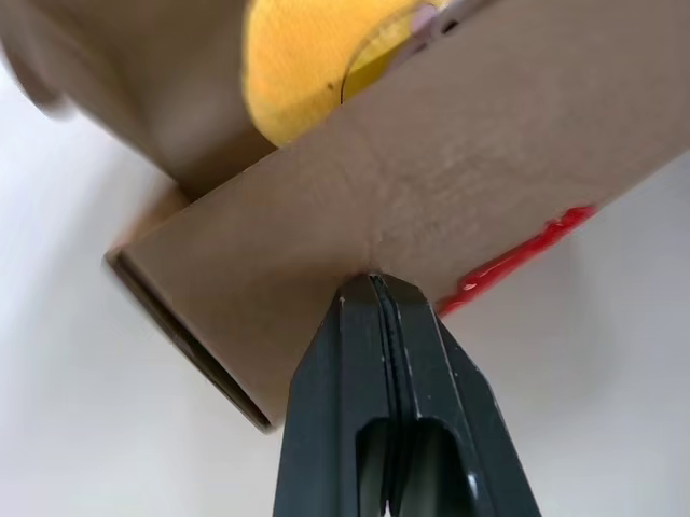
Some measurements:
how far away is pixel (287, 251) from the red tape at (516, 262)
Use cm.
about 5.6 cm
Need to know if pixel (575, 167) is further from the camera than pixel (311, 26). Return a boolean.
false
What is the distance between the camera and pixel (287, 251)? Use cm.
about 9.4 cm
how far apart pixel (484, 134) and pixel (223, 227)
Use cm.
about 6.0 cm
